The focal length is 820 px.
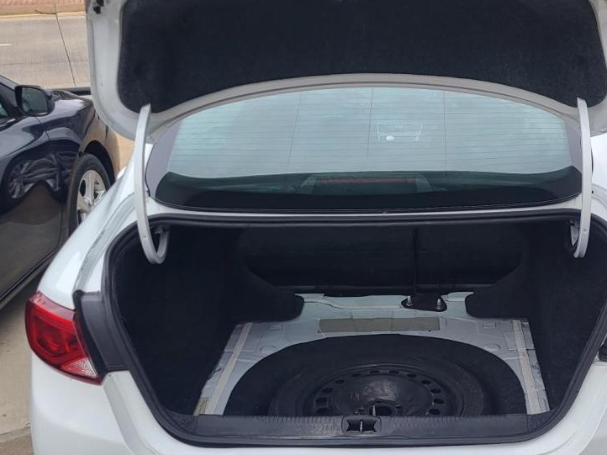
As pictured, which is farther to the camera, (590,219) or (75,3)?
(75,3)

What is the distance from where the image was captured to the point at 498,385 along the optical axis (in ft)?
9.16

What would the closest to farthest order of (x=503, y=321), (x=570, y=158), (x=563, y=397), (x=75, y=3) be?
(x=563, y=397) < (x=570, y=158) < (x=503, y=321) < (x=75, y=3)

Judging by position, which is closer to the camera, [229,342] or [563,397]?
[563,397]

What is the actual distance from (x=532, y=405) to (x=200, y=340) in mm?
1191

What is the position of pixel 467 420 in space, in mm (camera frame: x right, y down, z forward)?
(424, 499, 2097)

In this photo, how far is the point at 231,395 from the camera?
9.46 feet

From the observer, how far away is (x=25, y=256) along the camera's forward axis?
4.18m

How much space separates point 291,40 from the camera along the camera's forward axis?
8.04 feet

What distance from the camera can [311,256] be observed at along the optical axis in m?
3.38

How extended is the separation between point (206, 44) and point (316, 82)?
341 mm

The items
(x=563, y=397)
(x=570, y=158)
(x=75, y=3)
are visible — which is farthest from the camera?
(x=75, y=3)

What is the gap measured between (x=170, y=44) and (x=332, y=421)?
1.20 metres

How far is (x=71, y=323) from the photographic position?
2157 mm

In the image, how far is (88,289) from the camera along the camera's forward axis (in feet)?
7.33

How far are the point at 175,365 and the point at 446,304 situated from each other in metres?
1.10

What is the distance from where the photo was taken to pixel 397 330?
314cm

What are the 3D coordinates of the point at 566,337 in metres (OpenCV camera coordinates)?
(0.86, 0.36, 2.63)

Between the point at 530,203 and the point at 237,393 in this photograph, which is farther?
the point at 237,393

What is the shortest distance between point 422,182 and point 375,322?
80cm

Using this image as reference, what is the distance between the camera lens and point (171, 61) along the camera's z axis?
8.33 feet

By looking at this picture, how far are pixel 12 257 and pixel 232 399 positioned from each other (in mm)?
1675

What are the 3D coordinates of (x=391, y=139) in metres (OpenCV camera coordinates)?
(0.29, -0.29, 2.69)
